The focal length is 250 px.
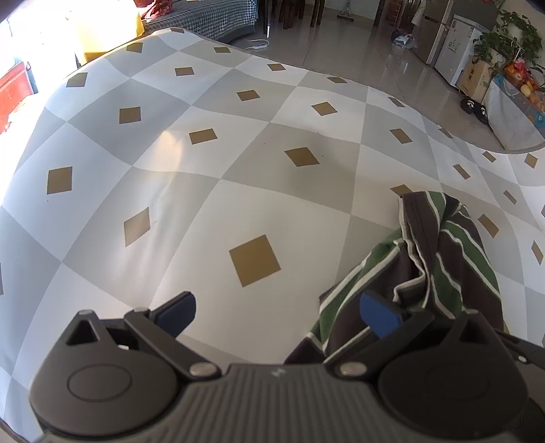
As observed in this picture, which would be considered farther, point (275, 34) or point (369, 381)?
point (275, 34)

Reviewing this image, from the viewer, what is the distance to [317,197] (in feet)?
1.02

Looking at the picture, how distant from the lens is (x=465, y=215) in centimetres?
28.3

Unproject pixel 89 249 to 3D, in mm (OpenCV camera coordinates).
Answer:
(-251, 19, 270)

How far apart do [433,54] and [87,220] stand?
307.5 centimetres

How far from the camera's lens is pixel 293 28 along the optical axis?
1876 millimetres

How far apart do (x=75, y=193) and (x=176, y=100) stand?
0.28 metres

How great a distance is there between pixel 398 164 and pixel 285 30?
2.23 m

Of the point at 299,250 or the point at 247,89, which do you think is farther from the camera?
the point at 247,89

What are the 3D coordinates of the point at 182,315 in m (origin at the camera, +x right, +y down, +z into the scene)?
(-0.047, 0.039, 0.114)

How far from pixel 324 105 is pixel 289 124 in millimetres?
117

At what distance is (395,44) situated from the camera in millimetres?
2339

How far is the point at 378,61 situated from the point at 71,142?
2324 millimetres

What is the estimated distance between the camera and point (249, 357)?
20.5 centimetres

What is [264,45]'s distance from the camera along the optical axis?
54.25 inches

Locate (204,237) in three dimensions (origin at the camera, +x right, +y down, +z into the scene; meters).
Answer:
(-0.080, 0.003, 0.268)

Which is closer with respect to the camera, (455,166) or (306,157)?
(306,157)

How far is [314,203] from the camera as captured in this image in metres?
0.30

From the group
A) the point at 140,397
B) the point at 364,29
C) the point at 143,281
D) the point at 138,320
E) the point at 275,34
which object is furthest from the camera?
the point at 364,29

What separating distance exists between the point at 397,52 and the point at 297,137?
2.89m

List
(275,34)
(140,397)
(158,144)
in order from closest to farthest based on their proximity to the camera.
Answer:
(140,397) → (158,144) → (275,34)

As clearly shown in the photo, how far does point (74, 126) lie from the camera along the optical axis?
30.7cm

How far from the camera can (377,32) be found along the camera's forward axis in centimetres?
263.3
